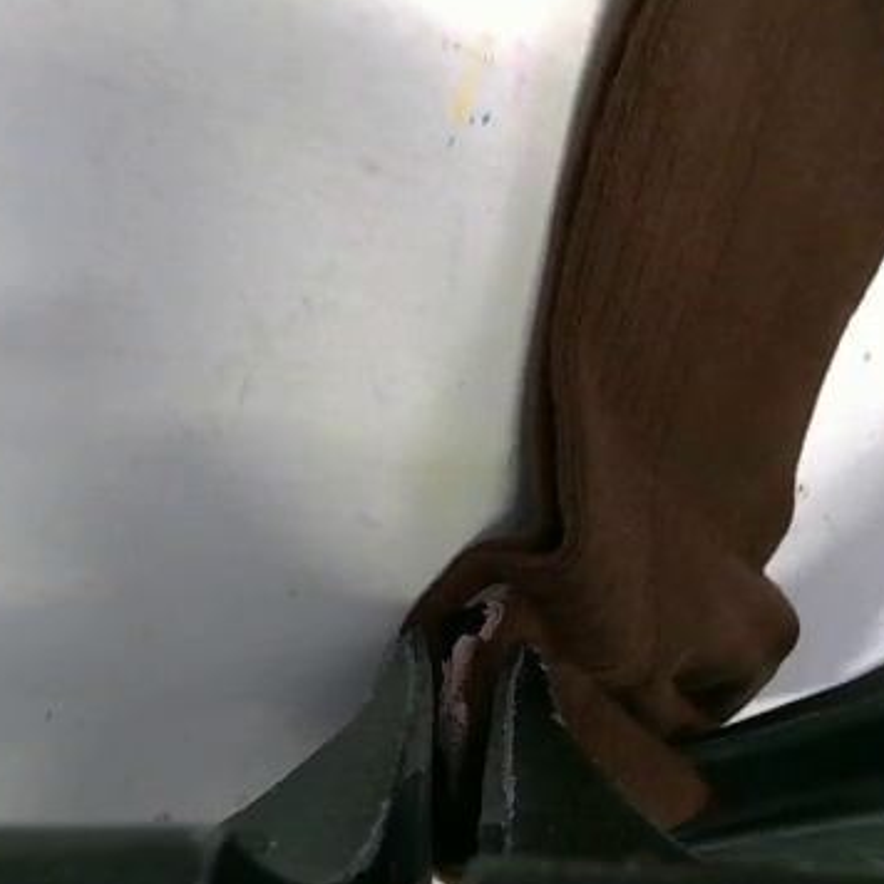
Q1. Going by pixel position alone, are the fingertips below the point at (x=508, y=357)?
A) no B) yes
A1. B

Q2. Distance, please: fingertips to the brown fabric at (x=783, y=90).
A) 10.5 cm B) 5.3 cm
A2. A

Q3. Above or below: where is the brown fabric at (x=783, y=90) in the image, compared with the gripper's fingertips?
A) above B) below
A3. A

